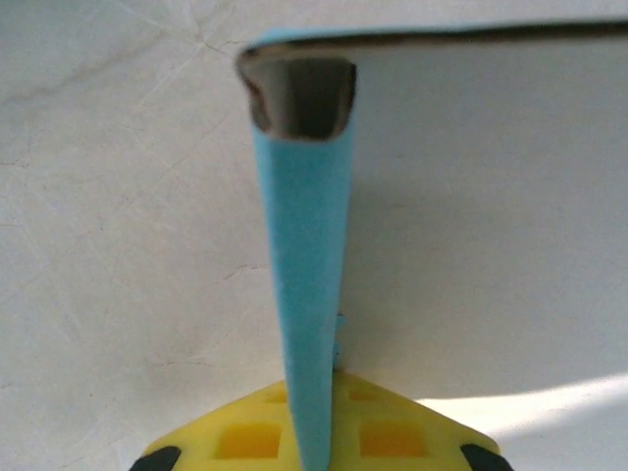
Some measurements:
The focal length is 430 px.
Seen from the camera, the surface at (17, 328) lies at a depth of 10.9 cm.
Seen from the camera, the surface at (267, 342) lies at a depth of 12.0 cm.
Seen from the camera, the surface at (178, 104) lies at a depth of 11.8 cm.
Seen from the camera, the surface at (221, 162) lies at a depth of 11.9 cm.
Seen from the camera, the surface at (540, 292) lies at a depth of 13.6 cm.
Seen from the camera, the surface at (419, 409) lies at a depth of 7.3 cm.
